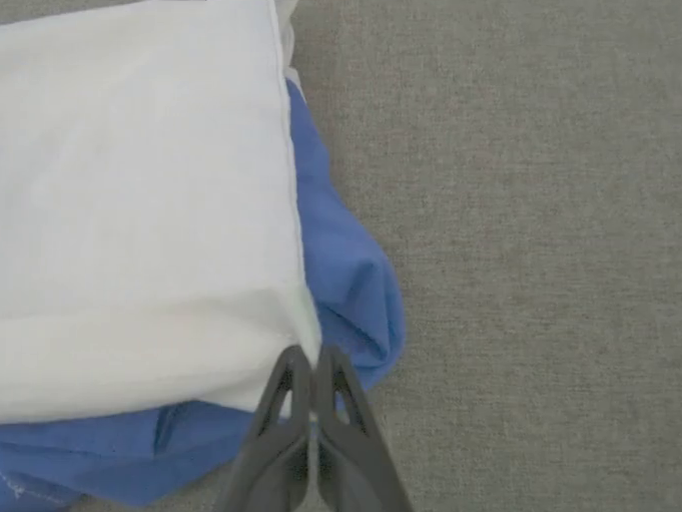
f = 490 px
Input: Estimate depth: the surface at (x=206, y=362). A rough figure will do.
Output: approximately 12 cm
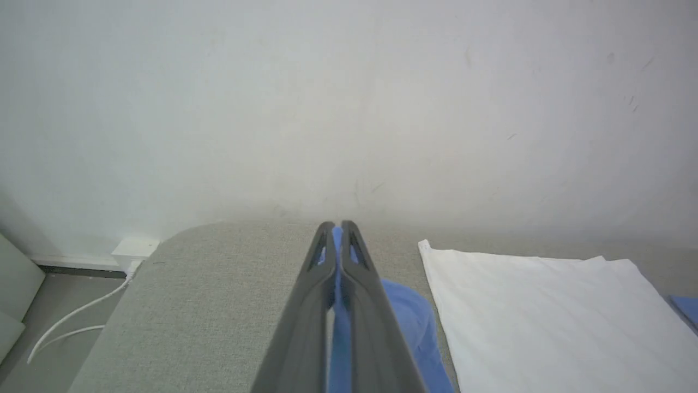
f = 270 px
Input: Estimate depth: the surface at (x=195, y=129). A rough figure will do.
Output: approximately 43 cm
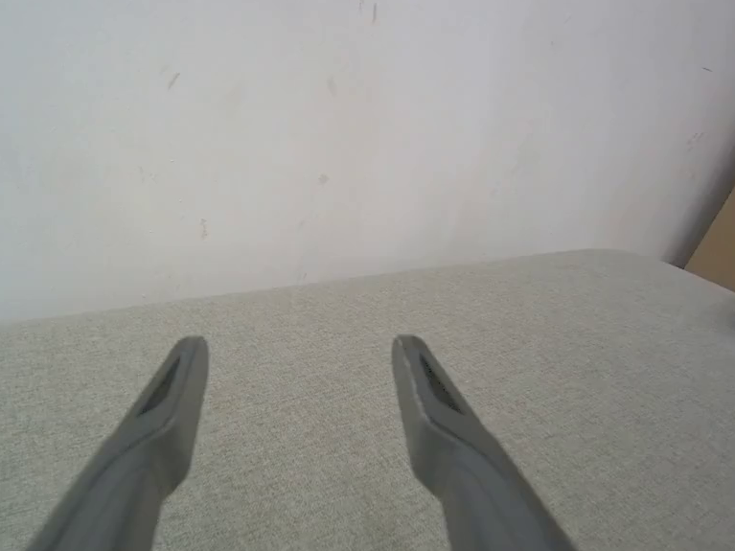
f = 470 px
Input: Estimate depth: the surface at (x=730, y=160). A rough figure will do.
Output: approximately 95 cm
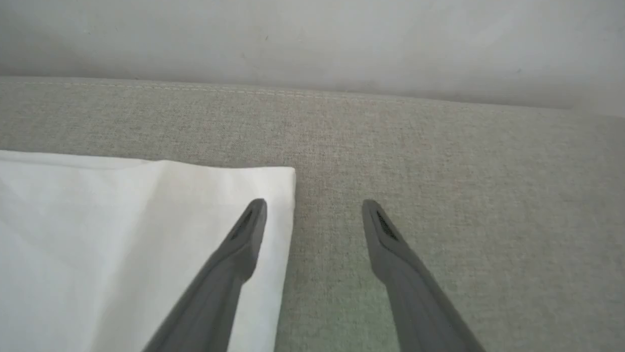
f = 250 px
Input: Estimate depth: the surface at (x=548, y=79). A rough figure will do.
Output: approximately 26 cm
